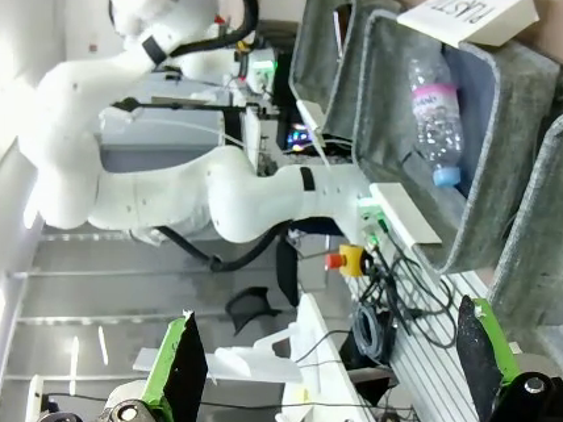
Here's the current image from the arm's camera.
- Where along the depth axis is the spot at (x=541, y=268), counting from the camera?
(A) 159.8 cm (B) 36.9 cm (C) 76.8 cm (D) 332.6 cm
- (B) 36.9 cm
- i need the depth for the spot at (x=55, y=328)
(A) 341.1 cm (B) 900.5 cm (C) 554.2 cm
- (A) 341.1 cm
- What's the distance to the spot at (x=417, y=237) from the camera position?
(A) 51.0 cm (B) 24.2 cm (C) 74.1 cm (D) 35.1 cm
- (A) 51.0 cm
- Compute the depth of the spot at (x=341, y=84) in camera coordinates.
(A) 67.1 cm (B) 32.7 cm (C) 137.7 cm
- (A) 67.1 cm
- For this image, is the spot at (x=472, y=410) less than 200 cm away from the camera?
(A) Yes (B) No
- (A) Yes
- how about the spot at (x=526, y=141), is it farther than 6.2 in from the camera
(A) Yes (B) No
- (A) Yes
